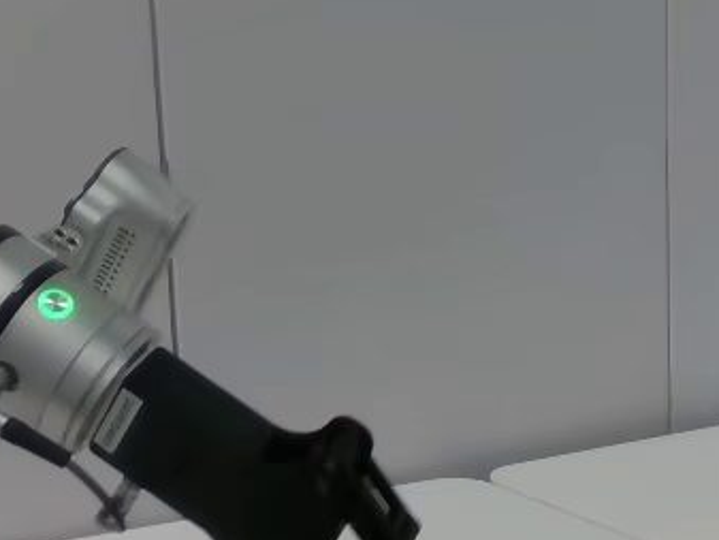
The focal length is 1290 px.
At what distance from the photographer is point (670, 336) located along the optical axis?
101.6 centimetres

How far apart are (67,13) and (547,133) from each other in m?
0.357

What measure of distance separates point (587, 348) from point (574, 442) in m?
0.072

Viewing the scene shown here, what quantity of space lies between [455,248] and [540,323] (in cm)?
9.4

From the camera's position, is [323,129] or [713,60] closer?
[323,129]

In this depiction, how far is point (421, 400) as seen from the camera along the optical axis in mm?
920

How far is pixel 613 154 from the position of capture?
3.195 ft

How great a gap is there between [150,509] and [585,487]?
0.948ft

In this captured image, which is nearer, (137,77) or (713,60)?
(137,77)

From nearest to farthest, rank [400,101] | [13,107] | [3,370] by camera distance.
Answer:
[3,370] < [13,107] < [400,101]

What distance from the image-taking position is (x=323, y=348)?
88.2cm

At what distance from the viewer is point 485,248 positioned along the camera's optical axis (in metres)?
0.932

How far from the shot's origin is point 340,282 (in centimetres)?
88.3

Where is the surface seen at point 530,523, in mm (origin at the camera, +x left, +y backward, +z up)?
(-104, -790, -155)

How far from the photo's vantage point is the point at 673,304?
39.90 inches

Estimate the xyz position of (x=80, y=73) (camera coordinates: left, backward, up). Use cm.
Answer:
(17.1, -79.0, 12.0)

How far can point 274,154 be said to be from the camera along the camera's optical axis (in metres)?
0.852
